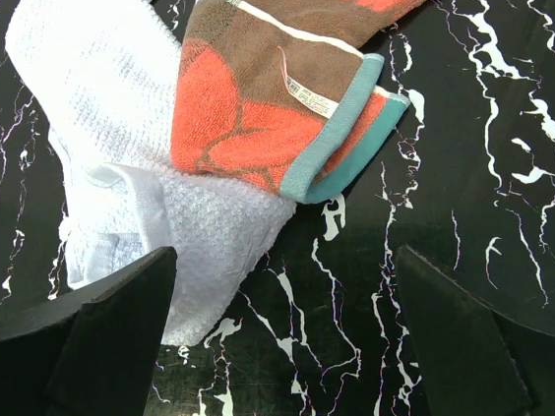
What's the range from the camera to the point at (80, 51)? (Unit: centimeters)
Around 30.7 centimeters.

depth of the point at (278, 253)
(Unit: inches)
Close to 8.6 inches.

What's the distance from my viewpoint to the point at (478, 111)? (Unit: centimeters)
Somewhere near 22.8 centimeters.

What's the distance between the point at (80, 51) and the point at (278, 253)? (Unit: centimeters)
Roughly 23.4 centimeters.

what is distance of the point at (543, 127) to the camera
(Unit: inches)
I'd estimate 8.4 inches.

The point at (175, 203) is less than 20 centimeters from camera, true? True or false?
true

